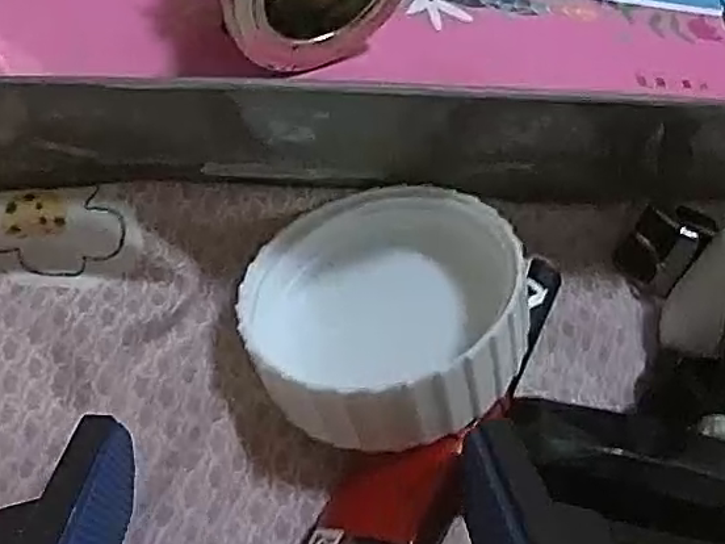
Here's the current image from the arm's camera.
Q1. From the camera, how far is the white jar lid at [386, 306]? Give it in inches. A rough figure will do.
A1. Close to 6 inches.

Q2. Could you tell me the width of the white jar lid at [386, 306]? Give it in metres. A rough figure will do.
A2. Around 0.05 metres across.

